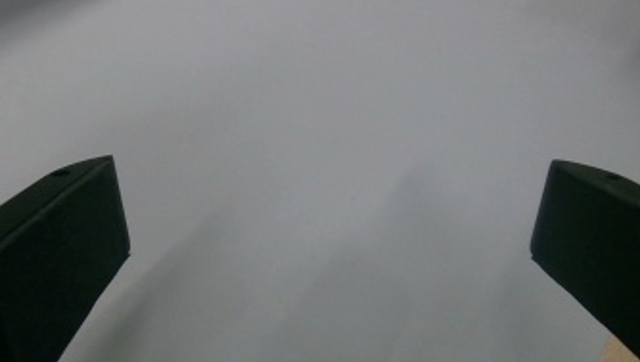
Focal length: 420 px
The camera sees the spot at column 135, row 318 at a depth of 4.1 inches.
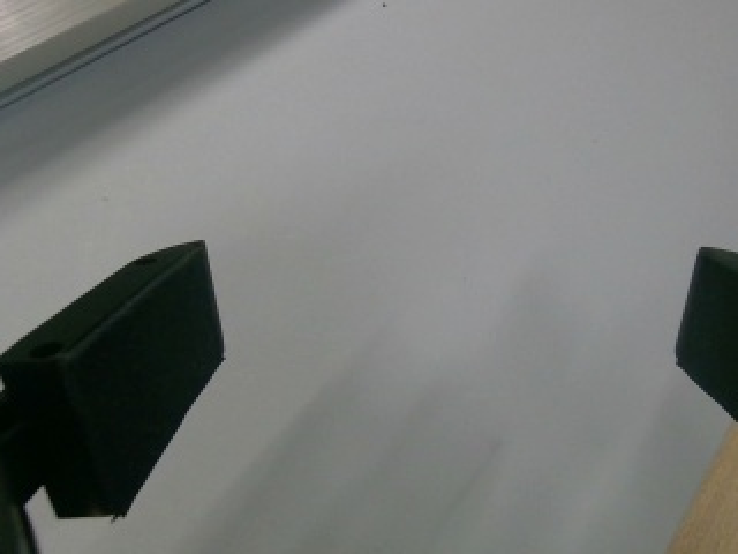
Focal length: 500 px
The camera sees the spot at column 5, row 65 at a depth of 7.6 inches.
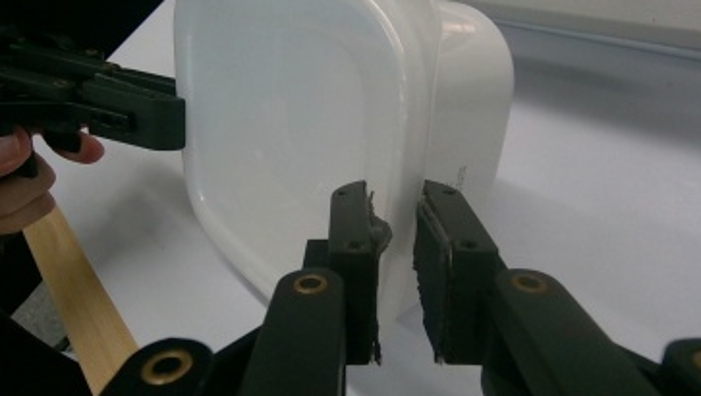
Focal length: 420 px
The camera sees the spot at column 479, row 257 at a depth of 2.8 inches.
